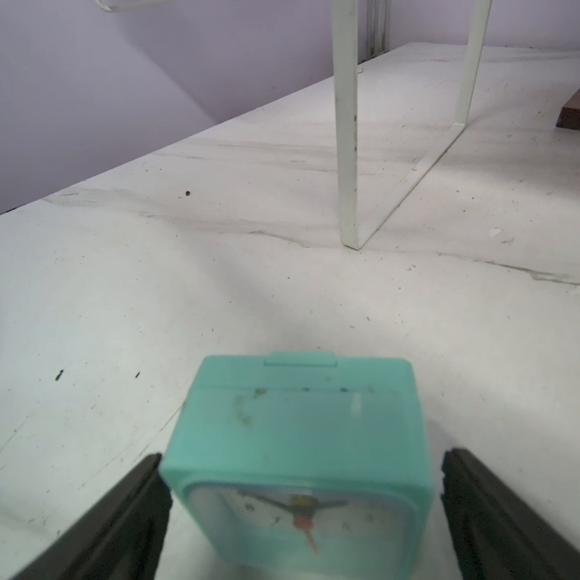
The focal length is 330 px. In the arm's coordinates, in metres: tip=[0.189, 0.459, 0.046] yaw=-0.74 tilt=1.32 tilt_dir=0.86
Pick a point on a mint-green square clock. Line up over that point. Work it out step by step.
Mint-green square clock: pixel (297, 427)
Spot straight below the gripper: (305, 468)
Offset right in the picture ~ 0.001 m
Offset up in the picture ~ -0.003 m
Picture right, in the arm's axes = (cos(yaw), sin(yaw)) = (cos(-0.74), sin(-0.74)) = (0.738, -0.674)
Picture up, in the arm's axes = (-sin(yaw), cos(yaw)) = (0.674, 0.738)
Move = offset right * picture right + offset up * picture up = 0.001 * (0.738, -0.674) + (-0.003) * (0.674, 0.738) = (-0.001, -0.003) m
Goal = tip + move = (0.189, 0.459) + (-0.001, -0.003) = (0.188, 0.456) m
Distance to move = sqrt((-0.001)**2 + (-0.003)**2) = 0.003 m
Lined up before the move (within 0.02 m)? 0.003 < 0.02, so yes
